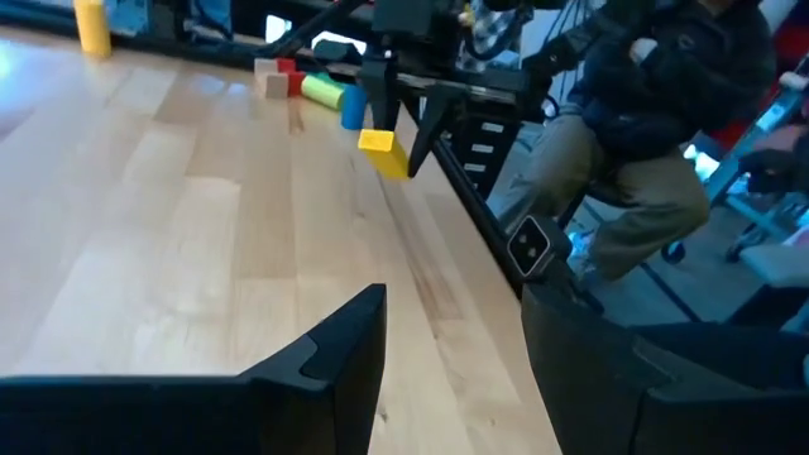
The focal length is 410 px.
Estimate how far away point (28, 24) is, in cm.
50.8
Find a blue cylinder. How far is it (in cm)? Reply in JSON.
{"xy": [355, 114], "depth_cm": 52.4}
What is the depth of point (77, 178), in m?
0.321
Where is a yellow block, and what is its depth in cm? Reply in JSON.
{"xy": [381, 145], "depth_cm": 30.1}
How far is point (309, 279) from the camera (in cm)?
30.3
